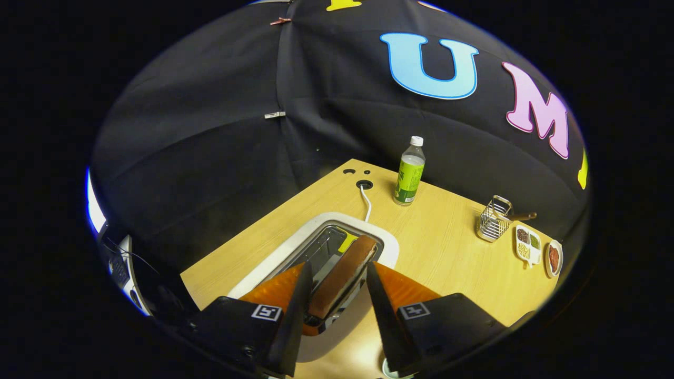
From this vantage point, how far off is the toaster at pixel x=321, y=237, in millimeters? I'd say 195 millimeters.
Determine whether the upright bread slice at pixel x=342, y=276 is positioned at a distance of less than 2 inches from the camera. no
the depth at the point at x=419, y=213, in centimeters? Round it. Around 44 centimeters.
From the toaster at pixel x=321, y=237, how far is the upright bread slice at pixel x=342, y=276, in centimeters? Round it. Looks like 8 centimeters.
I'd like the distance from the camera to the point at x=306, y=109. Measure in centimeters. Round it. I'd estimate 67 centimeters.
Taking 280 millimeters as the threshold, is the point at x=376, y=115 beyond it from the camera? yes
